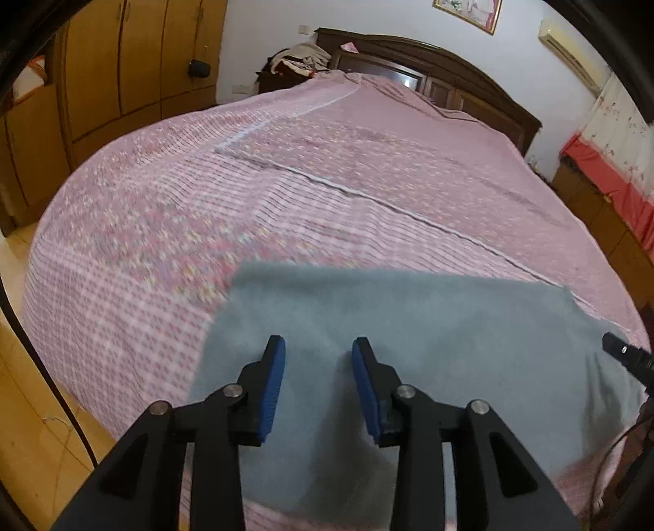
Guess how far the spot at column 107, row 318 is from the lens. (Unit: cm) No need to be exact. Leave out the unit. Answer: 12
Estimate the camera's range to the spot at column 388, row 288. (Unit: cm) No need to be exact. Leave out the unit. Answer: 15
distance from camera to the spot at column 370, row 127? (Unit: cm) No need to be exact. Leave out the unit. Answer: 45
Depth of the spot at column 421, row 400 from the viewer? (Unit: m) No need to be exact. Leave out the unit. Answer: 0.07
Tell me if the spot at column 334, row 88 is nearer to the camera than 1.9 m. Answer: yep
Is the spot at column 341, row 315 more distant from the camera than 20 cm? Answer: nope
